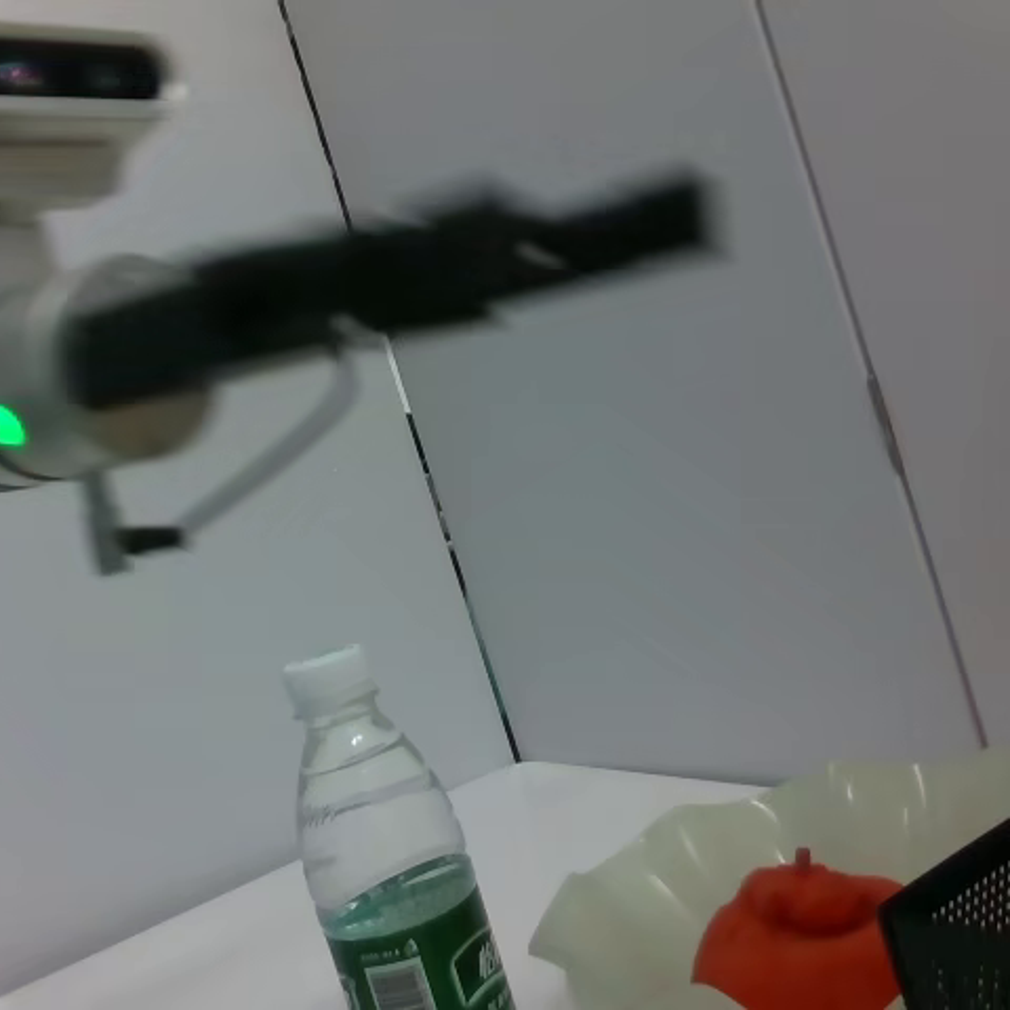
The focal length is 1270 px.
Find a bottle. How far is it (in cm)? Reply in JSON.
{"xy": [379, 886], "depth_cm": 45.4}
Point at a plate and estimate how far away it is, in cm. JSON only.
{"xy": [653, 895], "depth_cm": 51.9}
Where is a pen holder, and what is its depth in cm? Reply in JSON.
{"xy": [962, 935], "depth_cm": 26.5}
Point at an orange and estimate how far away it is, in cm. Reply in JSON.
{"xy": [796, 935], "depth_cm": 41.7}
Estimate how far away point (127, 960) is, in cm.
78.8
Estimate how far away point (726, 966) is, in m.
0.419
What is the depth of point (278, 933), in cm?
75.1
